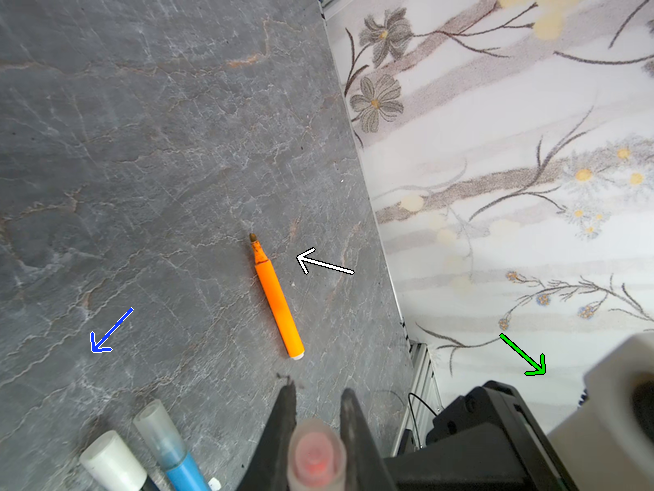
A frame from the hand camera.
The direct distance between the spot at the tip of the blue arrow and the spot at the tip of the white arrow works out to 193 mm.
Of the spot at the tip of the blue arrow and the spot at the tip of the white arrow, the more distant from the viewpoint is the spot at the tip of the white arrow.
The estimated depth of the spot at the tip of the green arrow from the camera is 562 mm.
